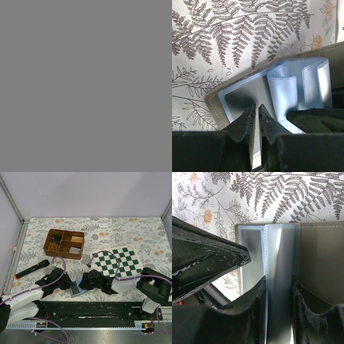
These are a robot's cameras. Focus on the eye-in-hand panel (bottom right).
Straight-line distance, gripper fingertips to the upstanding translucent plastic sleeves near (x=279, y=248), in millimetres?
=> Measured from the fingertips, the upstanding translucent plastic sleeves near (x=279, y=248) is 50 mm away.
